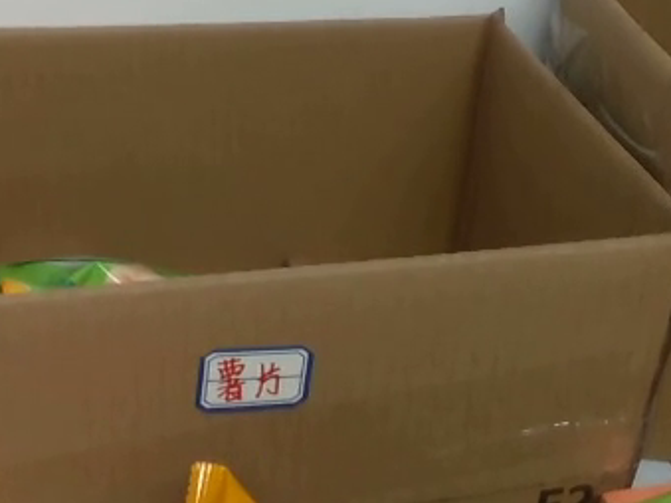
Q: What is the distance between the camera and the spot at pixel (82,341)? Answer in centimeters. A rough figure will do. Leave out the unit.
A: 38
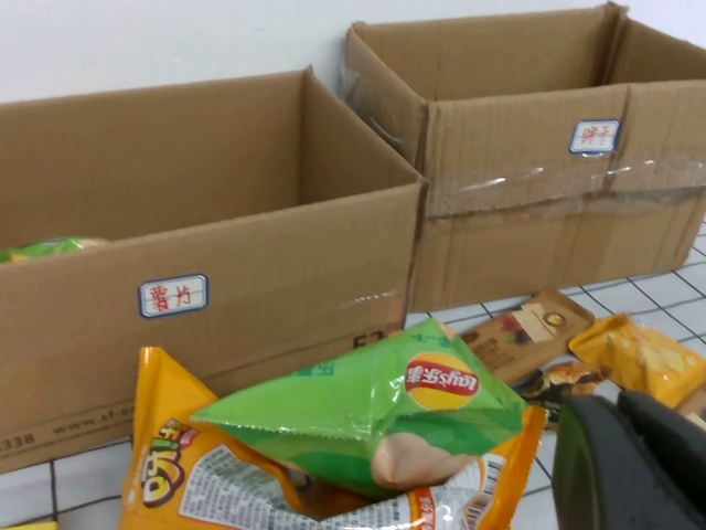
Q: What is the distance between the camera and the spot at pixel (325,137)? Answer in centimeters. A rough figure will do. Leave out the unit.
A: 55
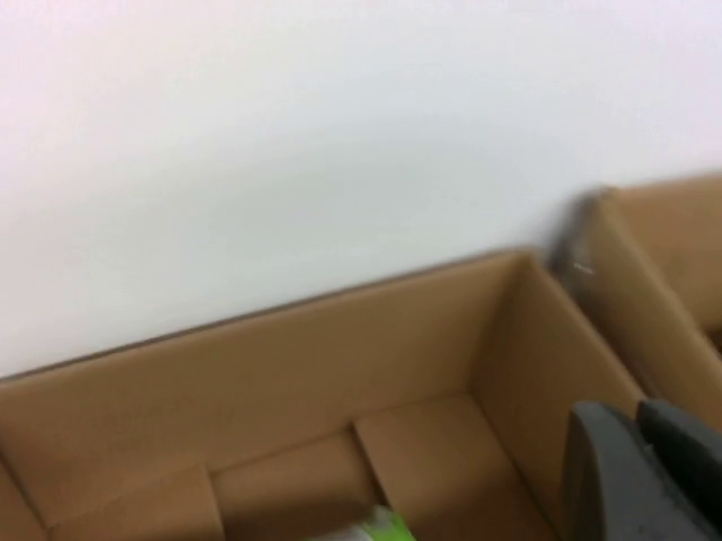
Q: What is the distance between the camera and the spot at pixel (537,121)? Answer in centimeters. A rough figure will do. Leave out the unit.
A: 35
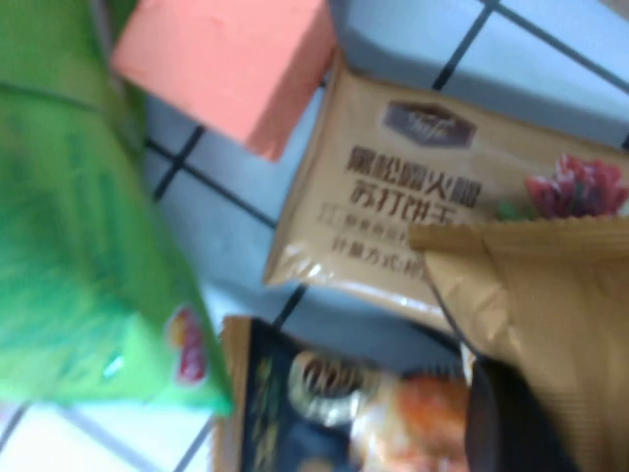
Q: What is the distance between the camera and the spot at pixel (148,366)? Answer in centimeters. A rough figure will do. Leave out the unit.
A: 12
